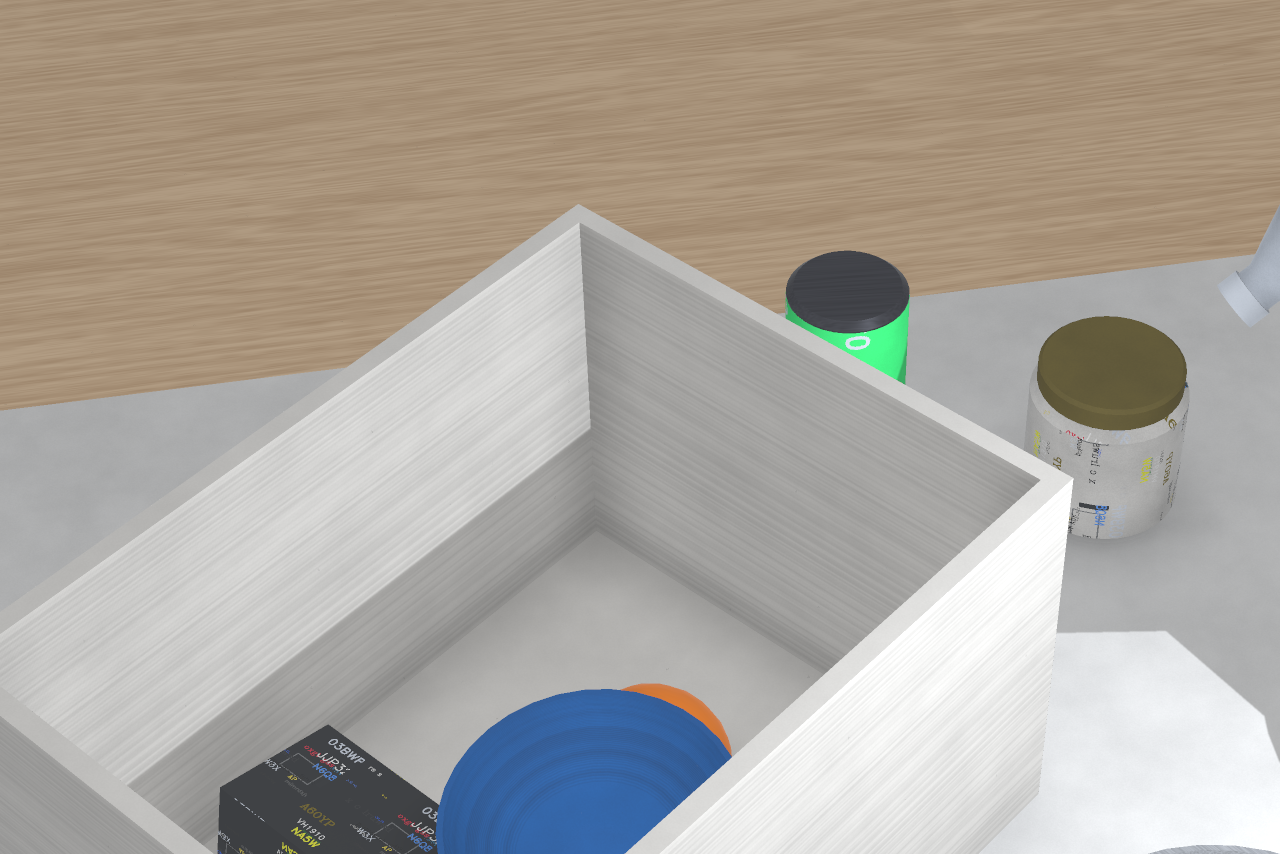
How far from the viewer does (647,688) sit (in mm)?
1332

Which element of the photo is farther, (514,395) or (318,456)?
(514,395)

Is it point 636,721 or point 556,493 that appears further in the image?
point 556,493

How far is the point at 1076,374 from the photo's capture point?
4.790 feet

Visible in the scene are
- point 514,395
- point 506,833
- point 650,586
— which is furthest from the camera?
point 650,586

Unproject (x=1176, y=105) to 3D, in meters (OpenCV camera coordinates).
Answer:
(0.620, -0.371, 3.205)

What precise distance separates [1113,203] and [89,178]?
1157 millimetres

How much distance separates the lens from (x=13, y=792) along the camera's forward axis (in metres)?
1.187

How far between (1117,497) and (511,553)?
1.061 ft

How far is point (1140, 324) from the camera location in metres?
1.487

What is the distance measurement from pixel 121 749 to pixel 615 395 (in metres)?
0.318

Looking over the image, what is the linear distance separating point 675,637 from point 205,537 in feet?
0.991

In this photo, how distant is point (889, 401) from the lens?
1.273 metres

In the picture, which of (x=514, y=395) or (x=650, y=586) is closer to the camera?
(x=514, y=395)

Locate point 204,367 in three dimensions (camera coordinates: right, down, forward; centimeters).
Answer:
(-45.9, -6.3, 292.2)

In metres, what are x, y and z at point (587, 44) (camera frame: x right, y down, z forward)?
(-0.063, -0.458, 3.325)

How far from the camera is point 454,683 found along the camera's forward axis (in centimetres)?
143.9

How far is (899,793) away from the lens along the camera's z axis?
1.242 meters

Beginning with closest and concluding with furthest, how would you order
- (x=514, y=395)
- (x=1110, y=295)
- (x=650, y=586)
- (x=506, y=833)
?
(x=506, y=833) < (x=514, y=395) < (x=650, y=586) < (x=1110, y=295)

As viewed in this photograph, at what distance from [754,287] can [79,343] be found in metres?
0.724

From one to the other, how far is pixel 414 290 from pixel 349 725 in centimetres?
161.7

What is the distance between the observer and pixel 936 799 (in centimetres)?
127.9

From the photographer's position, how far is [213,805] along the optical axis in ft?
4.455
